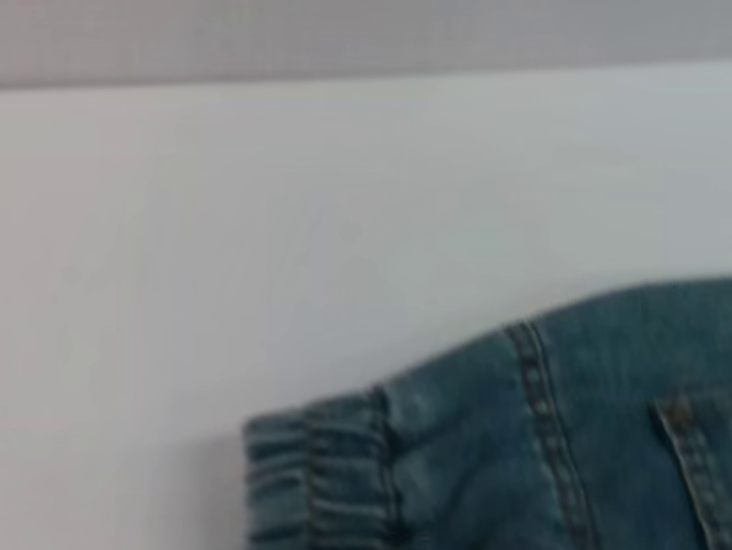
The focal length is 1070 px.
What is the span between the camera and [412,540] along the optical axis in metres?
0.284

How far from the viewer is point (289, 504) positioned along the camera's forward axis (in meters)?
0.285

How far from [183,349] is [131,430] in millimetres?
31

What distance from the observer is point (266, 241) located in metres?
0.365

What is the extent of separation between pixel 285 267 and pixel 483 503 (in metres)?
0.109

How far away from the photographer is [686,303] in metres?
0.335

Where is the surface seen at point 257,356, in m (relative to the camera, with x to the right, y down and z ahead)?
(-0.034, 0.025, 0.335)

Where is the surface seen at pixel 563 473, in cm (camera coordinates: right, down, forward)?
(5.5, 5.6, 29.9)

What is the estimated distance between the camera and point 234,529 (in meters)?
0.302

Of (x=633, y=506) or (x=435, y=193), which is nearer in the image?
(x=633, y=506)

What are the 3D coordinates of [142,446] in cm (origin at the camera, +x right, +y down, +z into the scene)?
(-6.5, 5.0, 31.7)

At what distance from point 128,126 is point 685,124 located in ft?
0.676

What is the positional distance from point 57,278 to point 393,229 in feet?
0.362

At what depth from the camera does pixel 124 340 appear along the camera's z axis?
338 mm

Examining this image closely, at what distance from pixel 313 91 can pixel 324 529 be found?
187 millimetres

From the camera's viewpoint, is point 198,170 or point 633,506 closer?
point 633,506

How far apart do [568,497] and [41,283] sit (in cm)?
17.8

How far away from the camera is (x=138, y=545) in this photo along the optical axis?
0.981 ft

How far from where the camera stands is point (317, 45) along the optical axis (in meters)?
0.415

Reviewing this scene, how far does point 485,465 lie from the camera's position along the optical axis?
297 millimetres

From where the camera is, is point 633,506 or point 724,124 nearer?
point 633,506
